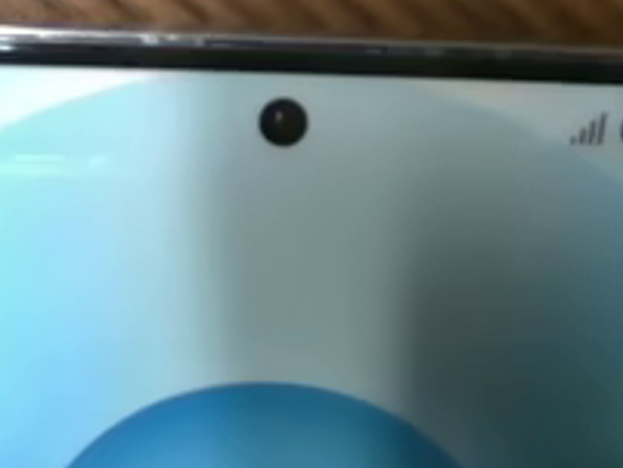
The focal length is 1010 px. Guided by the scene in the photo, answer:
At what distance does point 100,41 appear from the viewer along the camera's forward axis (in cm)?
7.8

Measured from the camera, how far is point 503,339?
77 millimetres

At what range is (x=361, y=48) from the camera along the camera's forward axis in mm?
77

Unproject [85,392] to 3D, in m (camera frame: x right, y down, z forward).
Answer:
(-0.018, 0.012, 0.077)

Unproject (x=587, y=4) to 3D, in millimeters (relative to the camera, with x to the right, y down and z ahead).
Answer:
(21, -18, 80)

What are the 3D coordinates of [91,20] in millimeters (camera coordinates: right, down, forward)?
(-17, -17, 79)

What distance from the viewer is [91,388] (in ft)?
0.25

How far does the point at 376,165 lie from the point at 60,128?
2.3 centimetres

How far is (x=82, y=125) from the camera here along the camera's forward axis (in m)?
0.07

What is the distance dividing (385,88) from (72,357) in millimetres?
31

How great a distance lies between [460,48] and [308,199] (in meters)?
0.02

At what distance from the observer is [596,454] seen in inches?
3.15

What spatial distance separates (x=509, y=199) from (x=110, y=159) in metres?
0.03

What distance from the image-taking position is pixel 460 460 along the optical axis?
0.261 ft

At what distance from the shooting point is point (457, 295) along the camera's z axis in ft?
0.25

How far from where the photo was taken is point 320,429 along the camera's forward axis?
0.08 metres

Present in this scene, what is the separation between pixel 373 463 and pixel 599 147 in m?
0.03

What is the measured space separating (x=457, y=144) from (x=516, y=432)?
0.02 meters
